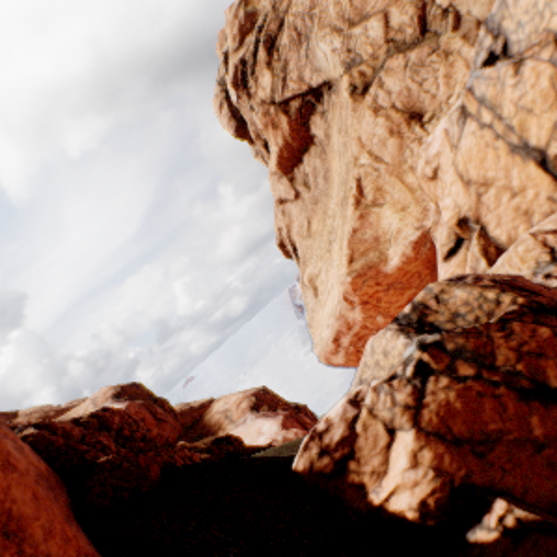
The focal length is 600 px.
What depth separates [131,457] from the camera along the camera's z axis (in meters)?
8.99

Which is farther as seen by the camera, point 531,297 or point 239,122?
point 239,122

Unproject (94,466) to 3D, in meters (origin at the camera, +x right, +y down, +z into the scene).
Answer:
(-2.84, 2.92, 8.85)

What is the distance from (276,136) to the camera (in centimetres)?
3649

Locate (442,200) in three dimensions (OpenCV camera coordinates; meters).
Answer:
(5.88, -2.69, 22.01)

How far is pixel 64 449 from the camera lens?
9.19 metres

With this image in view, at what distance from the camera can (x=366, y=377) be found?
34.4 feet

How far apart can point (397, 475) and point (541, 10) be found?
14.3 metres

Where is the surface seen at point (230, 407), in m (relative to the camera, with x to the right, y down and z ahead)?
(-4.29, 11.56, 51.74)

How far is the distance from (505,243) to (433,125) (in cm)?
1002

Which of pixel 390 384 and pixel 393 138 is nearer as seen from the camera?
pixel 390 384

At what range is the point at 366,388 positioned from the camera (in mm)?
10013

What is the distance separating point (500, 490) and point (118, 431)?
6.43 metres

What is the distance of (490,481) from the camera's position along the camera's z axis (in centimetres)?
786

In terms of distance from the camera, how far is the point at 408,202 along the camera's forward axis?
27787 millimetres

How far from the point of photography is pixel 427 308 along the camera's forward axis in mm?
10842

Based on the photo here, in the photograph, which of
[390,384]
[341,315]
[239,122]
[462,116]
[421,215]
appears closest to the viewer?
[390,384]

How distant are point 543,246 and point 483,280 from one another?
4186mm

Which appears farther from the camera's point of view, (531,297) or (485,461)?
(531,297)

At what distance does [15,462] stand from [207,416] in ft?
158

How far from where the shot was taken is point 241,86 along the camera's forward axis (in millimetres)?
38253

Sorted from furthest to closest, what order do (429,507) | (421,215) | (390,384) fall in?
1. (421,215)
2. (390,384)
3. (429,507)

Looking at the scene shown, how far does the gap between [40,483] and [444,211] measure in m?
17.1
